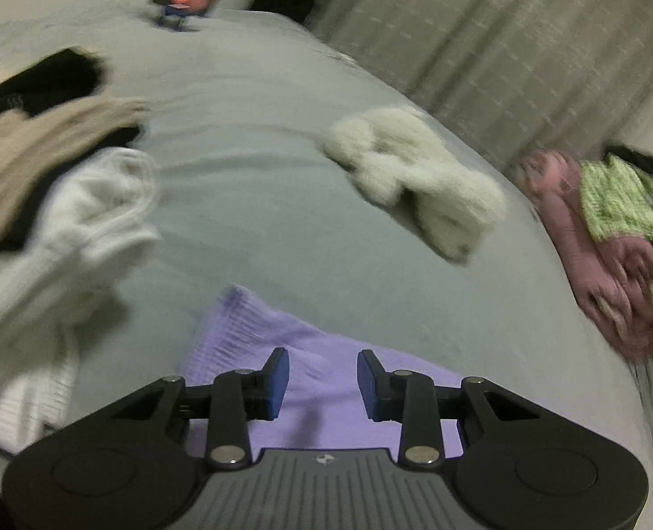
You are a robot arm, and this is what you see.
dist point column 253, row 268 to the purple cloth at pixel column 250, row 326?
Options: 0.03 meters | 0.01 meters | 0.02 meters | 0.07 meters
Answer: 0.07 meters
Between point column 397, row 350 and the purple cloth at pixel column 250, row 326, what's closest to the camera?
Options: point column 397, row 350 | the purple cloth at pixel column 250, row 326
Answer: the purple cloth at pixel column 250, row 326
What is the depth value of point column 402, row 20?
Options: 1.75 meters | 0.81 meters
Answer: 1.75 meters
